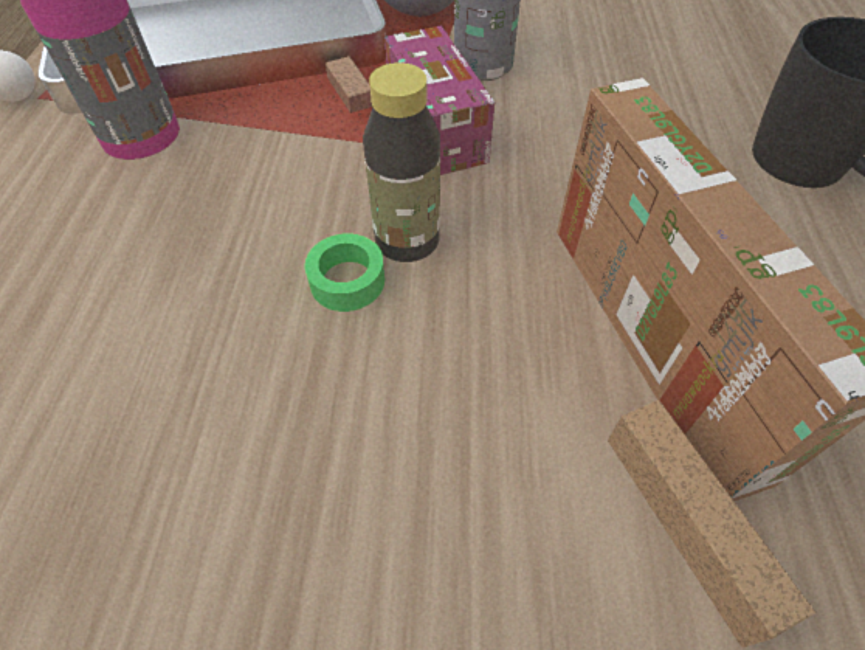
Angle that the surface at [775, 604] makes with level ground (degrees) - 0°
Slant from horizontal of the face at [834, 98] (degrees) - 88°
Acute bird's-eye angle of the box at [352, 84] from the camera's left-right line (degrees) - 64°
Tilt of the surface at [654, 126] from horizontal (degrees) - 0°
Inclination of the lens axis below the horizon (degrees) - 56°
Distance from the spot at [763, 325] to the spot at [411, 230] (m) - 0.204 meters
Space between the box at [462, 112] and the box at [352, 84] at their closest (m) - 0.014 meters
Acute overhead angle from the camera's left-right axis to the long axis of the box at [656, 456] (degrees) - 66°
